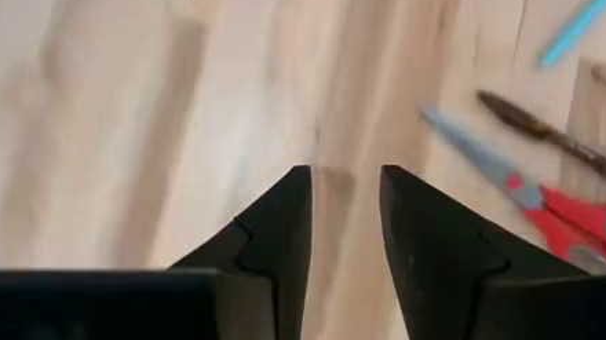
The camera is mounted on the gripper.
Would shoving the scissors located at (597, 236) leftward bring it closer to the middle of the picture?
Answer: yes
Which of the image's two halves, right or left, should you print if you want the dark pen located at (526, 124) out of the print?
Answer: left
